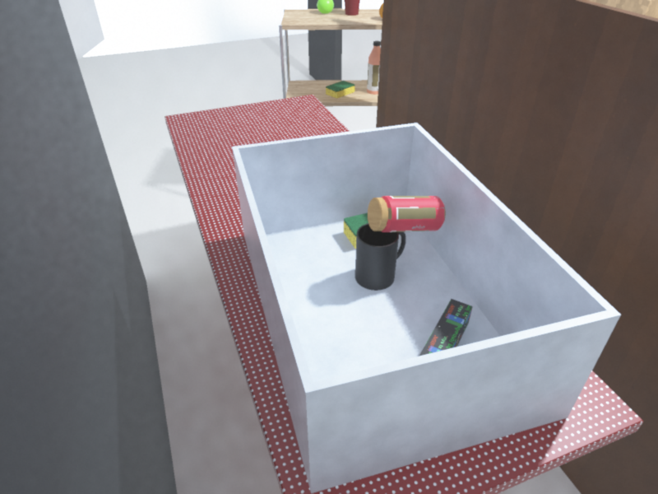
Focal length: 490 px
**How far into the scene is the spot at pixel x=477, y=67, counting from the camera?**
Close to 132 cm.

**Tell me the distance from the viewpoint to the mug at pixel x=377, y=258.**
The mug at pixel x=377, y=258 sits about 90 cm away.

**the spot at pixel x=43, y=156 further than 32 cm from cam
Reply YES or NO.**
YES

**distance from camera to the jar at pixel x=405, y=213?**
Estimated at 88 cm.

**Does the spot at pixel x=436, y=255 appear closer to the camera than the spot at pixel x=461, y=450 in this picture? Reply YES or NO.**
NO

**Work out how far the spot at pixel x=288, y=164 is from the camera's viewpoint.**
Around 101 cm.

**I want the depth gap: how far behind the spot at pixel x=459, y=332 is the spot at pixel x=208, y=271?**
Around 125 cm deeper.

